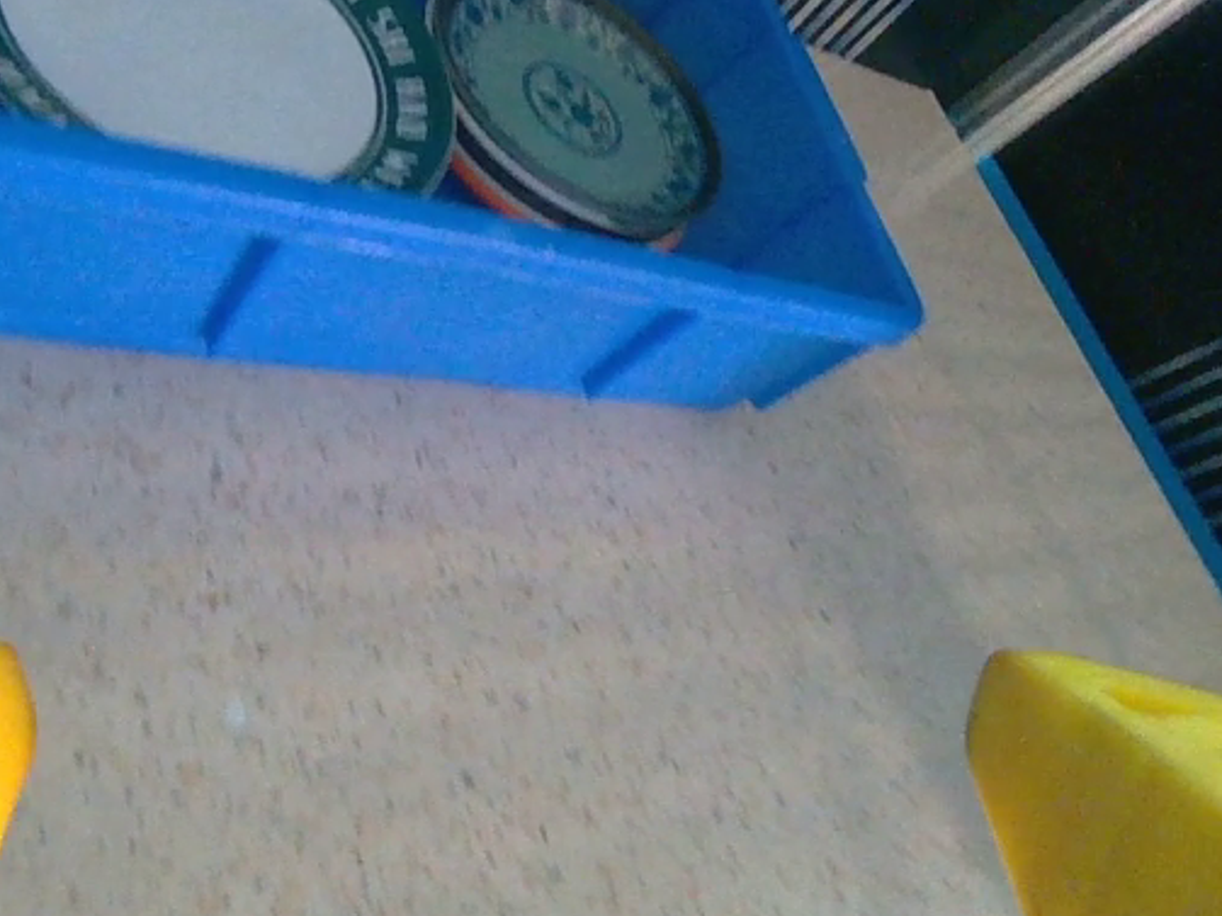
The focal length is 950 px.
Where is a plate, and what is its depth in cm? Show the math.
Position in the image: (576, 105)
Edge pixels: (429, 13), (718, 183)
Size in the image = sqrt((718 - 429)^2 + (183 - 13)^2) = 335 px
True size: about 15.3 cm
Depth = focal length * true size / size in the image = 950 * 15.3 / 335 = 43.4 cm
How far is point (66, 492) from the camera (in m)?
0.262
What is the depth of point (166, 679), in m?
0.251
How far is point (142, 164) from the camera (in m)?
0.207
